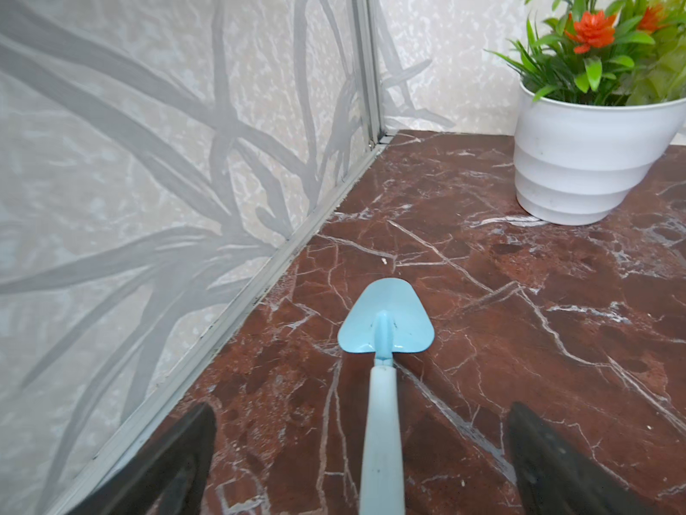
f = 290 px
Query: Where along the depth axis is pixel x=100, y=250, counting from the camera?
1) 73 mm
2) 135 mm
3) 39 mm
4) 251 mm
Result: 4
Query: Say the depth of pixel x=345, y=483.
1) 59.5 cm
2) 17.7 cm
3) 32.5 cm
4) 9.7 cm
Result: 2
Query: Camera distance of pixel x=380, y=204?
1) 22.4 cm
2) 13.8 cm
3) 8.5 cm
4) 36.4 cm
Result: 4
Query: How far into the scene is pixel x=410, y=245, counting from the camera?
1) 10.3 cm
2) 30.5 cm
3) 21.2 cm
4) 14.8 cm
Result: 2
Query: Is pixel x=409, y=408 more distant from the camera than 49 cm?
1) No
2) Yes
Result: 1
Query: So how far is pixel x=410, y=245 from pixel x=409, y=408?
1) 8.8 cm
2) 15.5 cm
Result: 2
